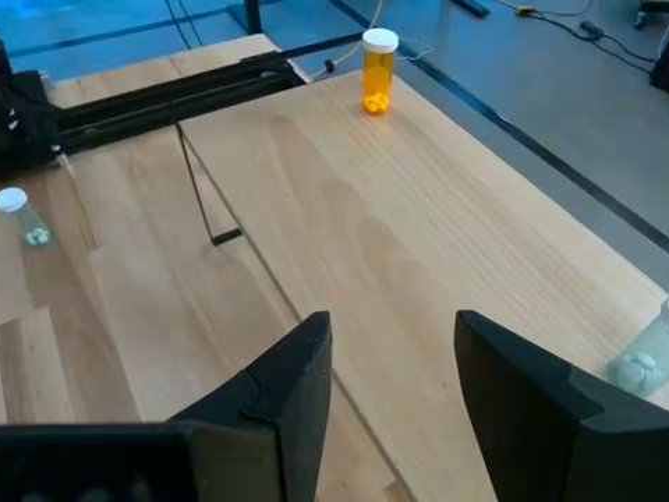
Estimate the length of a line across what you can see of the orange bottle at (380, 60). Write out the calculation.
Physical span ~ 6.4 cm
Endpoints: (380, 28), (380, 113)
Span in the image = 113 - 28 = 85 px
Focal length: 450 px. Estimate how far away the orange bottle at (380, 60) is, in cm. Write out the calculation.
Distance = focal length * physical span / span in the image = 450 * 6.4 / 85 = 33.9 cm
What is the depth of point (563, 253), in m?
0.28
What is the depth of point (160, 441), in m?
0.04
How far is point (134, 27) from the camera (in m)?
2.50
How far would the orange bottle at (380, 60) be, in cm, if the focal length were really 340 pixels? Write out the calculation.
Distance = focal length * physical span / span in the image = 340 * 6.4 / 85 = 25.6 cm
